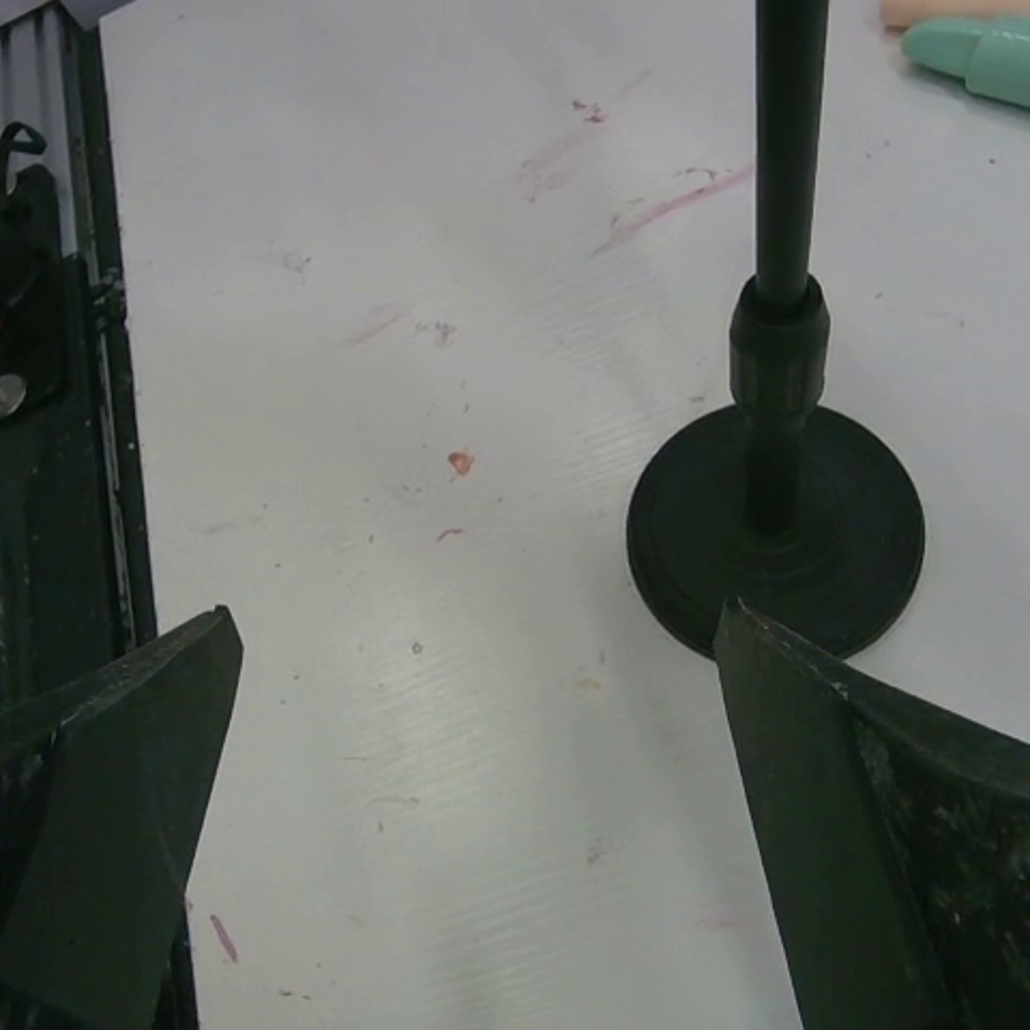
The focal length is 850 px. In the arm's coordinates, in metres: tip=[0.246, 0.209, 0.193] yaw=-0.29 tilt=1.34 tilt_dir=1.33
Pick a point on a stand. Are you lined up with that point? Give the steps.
Stand: at (773, 505)
Going straight down, the gripper lands at: (611, 785)
Offset right in the picture: about 0.068 m
Offset up in the picture: about 0.084 m
Picture right, in the arm's axes = (cos(yaw), sin(yaw)) = (cos(-0.29), sin(-0.29)) = (0.958, -0.286)
Picture up, in the arm's axes = (-sin(yaw), cos(yaw)) = (0.286, 0.958)
Move = offset right * picture right + offset up * picture up = 0.068 * (0.958, -0.286) + 0.084 * (0.286, 0.958) = (0.089, 0.061) m
New position = tip + move = (0.246, 0.209) + (0.089, 0.061) = (0.335, 0.270) m
Distance to move = sqrt(0.089^2 + 0.061^2) = 0.108 m
Lined up (within 0.02 m)? 0.108 >= 0.02, so no
